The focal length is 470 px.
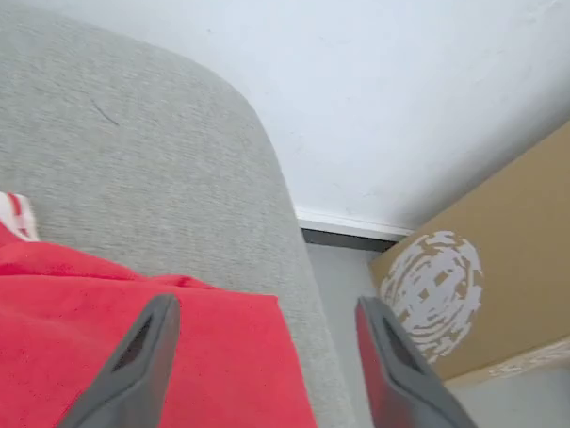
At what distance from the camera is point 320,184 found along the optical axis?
2.321ft

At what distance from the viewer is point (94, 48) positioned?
0.33m

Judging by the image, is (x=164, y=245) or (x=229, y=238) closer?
(x=164, y=245)

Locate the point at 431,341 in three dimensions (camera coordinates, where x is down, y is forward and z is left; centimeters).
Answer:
(20.6, 74.1, -23.3)

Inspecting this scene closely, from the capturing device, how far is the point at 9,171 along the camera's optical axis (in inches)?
8.61

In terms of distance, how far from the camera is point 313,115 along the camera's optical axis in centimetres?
58.2

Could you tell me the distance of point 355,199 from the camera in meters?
0.76

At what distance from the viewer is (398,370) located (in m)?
0.08

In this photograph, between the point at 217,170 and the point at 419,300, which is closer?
the point at 217,170

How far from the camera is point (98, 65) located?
31.3 centimetres

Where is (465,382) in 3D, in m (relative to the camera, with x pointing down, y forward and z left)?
(0.270, 0.734, -0.288)

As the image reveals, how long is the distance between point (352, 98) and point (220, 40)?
182 mm

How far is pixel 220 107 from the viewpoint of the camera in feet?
1.22

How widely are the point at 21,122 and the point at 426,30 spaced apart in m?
0.42

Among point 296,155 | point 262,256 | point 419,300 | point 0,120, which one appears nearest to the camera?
point 0,120

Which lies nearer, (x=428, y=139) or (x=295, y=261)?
(x=295, y=261)

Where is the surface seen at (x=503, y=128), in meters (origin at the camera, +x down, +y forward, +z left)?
(-0.122, 0.690, -0.314)

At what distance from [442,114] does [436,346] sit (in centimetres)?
35.6

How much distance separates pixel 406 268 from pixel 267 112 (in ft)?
1.32

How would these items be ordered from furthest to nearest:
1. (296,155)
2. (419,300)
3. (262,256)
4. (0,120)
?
(419,300) > (296,155) > (262,256) > (0,120)

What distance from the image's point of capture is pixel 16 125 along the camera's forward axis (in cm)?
23.9

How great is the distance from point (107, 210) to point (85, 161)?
0.112 feet

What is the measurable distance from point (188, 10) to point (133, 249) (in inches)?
11.23
